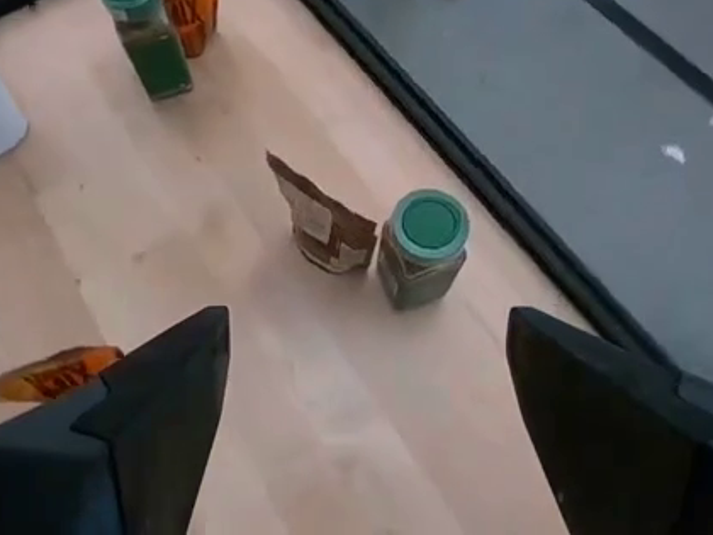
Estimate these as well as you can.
> Which one's closer to my fingers, the green-lidded jar at x=425, y=247 or the brown packet at x=323, y=219?
The green-lidded jar.
